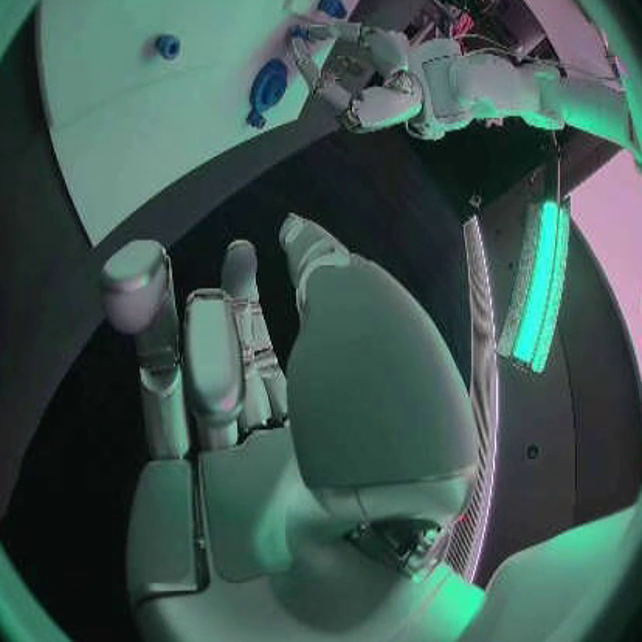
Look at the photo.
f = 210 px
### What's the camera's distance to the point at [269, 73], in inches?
The depth is 6.7 inches.

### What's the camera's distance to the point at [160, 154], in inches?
The depth is 5.3 inches.

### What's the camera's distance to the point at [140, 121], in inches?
The depth is 3.6 inches.

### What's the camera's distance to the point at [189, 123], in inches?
The depth is 5.6 inches.

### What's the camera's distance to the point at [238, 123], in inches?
The depth is 8.1 inches.

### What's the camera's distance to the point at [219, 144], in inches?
The depth is 8.2 inches.

